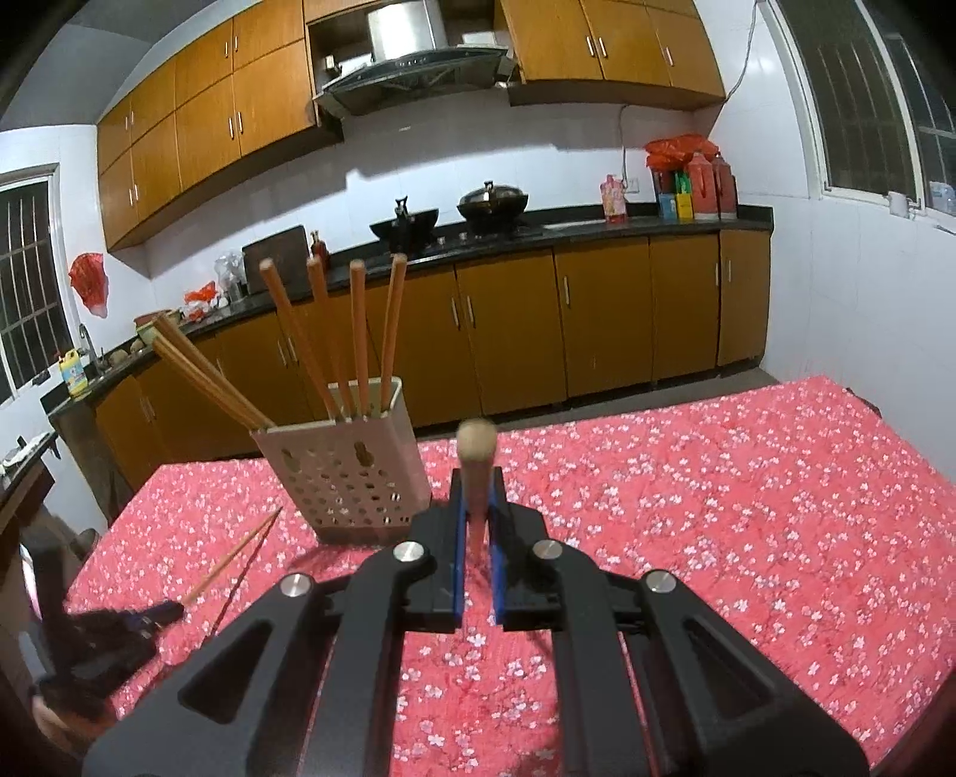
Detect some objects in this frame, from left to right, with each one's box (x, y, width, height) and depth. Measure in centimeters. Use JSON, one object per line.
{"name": "red plastic bag", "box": [184, 281, 32, 22], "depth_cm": 171.7}
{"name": "clear plastic bag", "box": [214, 251, 32, 42], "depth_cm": 165.3}
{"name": "black cutting board", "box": [242, 225, 68, 70], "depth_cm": 170.1}
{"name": "beige plastic utensil holder", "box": [252, 377, 179, 167], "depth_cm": 28.5}
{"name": "black wok", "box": [370, 209, 69, 45], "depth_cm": 141.7}
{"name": "red plastic bag", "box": [645, 133, 74, 38], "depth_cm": 141.1}
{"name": "red plastic jug", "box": [686, 152, 33, 69], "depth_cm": 129.4}
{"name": "red plastic jug", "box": [712, 153, 25, 67], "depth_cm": 136.1}

